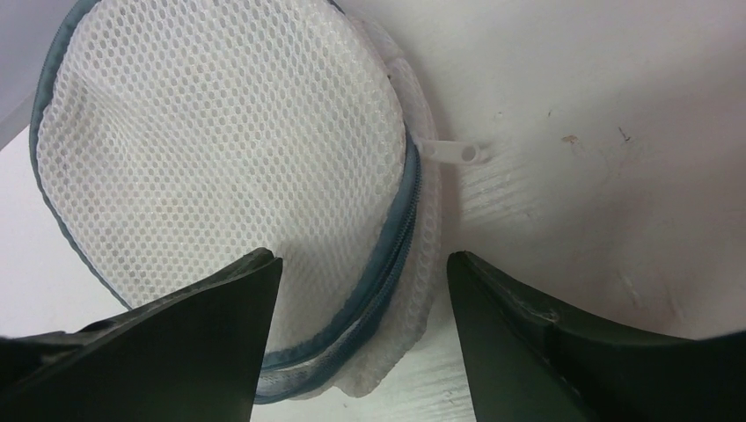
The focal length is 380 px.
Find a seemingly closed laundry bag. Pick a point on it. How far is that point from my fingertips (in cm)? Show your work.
Where the fingertips would meet: pixel (362, 257), depth ≈ 14.9 cm
Seemingly closed laundry bag: pixel (220, 157), depth ≈ 14.5 cm
Forward = object depth - fingertip depth = 14.5 - 14.9 = -0.4 cm
Right of the fingertips ≈ -5.4 cm
Down from the fingertips ≈ -3.8 cm
Distance = √(forward² + right² + down²) = √((-0.4)² + (-5.4)² + (-3.8)²) = 6.6 cm
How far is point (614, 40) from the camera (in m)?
0.126
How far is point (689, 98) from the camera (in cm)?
11.8
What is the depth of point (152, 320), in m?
0.076
